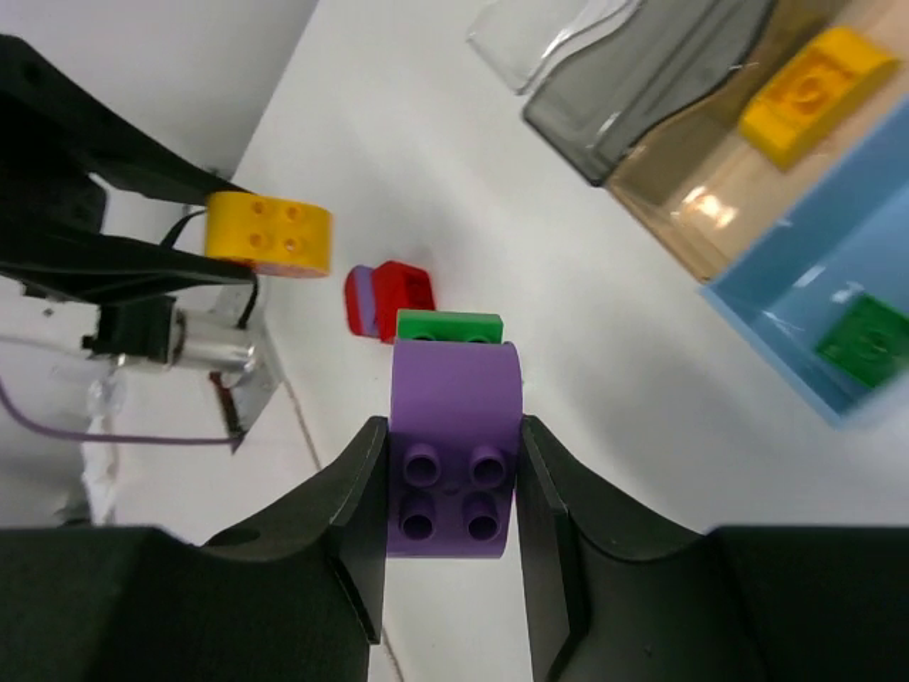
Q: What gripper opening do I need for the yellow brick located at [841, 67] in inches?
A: Around 1.4 in.
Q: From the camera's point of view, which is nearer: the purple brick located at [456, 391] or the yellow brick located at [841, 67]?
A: The purple brick.
